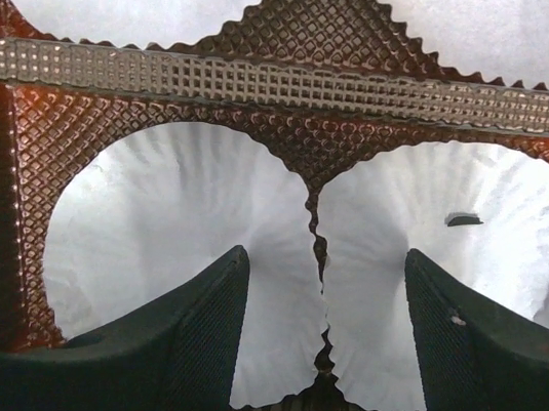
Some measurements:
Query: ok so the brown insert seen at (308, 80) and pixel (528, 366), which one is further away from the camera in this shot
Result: the brown insert seen at (308, 80)
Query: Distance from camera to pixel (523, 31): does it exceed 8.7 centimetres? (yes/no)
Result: yes
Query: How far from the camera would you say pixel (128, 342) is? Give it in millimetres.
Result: 77 millimetres
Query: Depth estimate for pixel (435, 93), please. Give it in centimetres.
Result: 12.8 centimetres
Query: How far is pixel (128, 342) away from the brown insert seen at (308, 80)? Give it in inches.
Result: 3.6 inches
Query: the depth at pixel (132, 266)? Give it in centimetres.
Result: 16.8 centimetres
